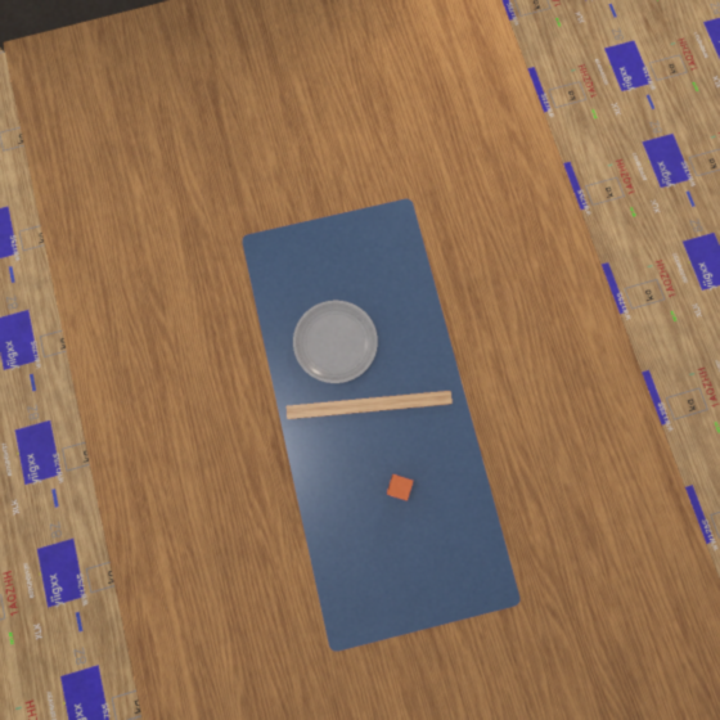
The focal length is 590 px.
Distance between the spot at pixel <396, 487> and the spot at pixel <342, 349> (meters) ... 0.237 meters
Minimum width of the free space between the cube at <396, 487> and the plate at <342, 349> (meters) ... 0.161 meters
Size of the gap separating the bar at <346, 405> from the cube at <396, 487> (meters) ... 0.101 meters
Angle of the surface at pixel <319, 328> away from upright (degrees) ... 89°
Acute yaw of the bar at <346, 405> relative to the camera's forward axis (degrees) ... 86°
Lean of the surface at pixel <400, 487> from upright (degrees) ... 90°
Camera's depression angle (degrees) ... 80°
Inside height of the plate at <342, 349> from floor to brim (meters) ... 0.010 meters
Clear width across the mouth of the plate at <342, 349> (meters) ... 0.128 meters
